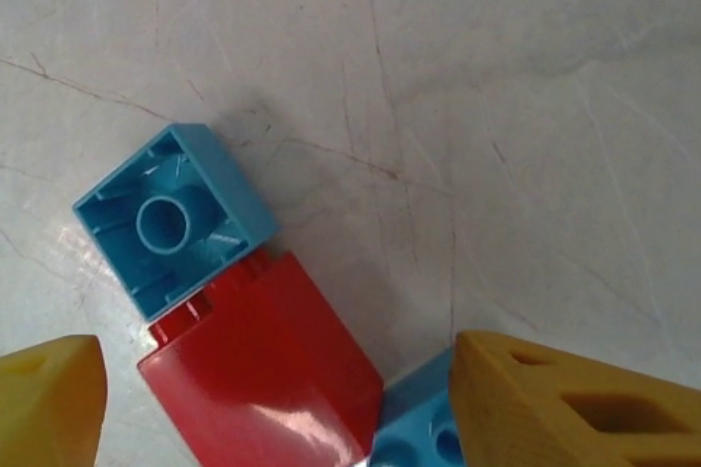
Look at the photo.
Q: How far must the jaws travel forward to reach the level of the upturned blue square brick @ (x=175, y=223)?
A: About 1.6in
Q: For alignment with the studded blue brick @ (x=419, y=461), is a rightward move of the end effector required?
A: Yes
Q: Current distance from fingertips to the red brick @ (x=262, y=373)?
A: About 0.7in
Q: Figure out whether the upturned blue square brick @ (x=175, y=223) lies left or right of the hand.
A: Left
